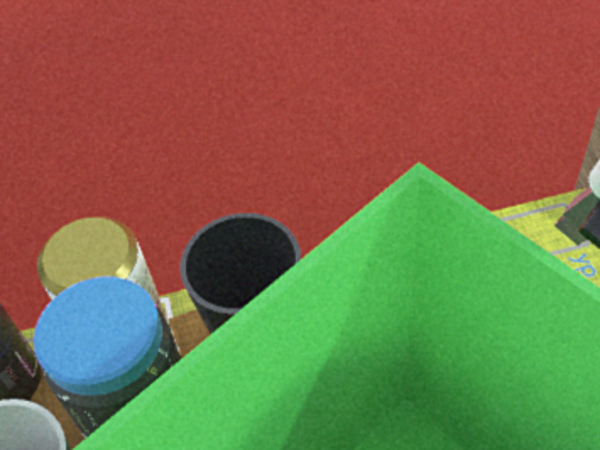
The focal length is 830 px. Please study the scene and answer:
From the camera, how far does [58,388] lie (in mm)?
395

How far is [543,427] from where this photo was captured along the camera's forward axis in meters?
0.401

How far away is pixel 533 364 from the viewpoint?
1.218 ft

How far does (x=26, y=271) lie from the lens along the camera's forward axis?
0.975m

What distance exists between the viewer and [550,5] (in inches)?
33.45

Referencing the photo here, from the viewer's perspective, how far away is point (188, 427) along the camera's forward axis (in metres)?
0.327

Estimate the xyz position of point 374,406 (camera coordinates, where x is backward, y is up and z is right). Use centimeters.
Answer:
(-48.4, -10.6, 4.3)

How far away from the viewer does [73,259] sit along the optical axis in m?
0.441

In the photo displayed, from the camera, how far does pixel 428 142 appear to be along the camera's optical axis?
3.194 feet

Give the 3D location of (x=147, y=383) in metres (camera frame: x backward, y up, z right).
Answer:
(-0.395, -0.074, -0.071)

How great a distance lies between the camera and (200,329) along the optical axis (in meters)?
0.565
